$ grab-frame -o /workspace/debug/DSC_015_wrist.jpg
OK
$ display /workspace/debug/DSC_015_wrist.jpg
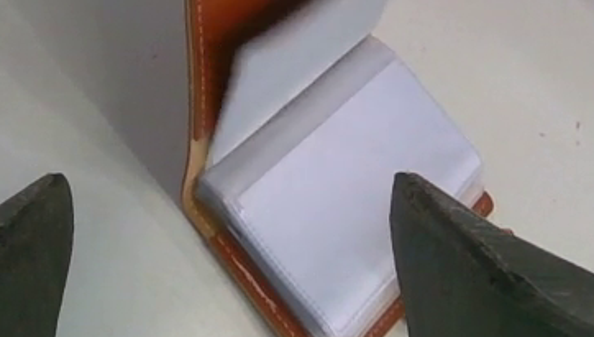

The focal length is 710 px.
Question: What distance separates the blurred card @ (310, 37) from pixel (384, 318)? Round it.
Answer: 0.09 m

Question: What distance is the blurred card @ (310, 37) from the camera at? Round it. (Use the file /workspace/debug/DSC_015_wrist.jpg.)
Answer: 0.21 m

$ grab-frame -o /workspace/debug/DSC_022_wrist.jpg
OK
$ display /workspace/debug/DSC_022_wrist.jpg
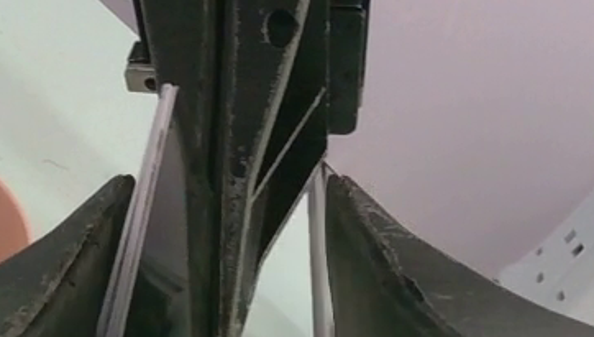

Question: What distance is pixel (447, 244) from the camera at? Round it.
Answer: 0.82 m

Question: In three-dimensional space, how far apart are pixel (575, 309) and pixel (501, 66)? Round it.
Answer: 0.34 m

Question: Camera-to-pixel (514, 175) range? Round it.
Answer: 0.76 m

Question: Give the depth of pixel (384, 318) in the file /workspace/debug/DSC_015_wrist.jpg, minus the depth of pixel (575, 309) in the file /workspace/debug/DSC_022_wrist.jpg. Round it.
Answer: -0.17 m

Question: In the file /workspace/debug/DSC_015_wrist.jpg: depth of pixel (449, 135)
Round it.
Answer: 0.27 m

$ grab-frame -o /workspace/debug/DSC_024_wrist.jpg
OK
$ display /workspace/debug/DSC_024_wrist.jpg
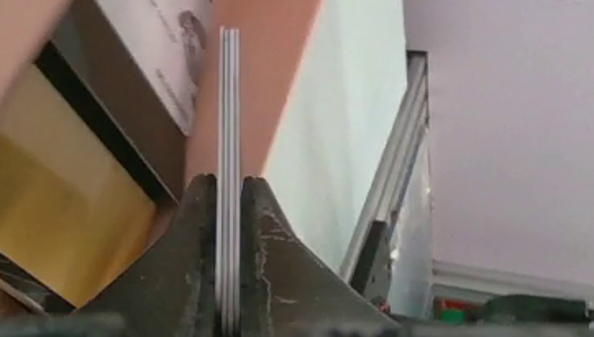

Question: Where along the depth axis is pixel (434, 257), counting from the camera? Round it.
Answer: 0.86 m

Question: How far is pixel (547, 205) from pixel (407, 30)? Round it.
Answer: 0.25 m

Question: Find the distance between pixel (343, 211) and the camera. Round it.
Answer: 0.47 m

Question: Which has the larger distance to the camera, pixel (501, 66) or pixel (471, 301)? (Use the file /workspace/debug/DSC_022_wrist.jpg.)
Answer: pixel (501, 66)

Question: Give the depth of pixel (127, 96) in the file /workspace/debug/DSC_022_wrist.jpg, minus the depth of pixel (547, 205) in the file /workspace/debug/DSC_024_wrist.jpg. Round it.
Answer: -0.25 m

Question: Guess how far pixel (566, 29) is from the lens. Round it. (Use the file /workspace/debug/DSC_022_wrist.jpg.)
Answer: 0.66 m

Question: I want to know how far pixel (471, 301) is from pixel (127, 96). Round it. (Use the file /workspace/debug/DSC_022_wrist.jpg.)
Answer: 0.46 m

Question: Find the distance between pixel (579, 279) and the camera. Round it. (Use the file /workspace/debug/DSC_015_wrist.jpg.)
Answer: 0.09 m

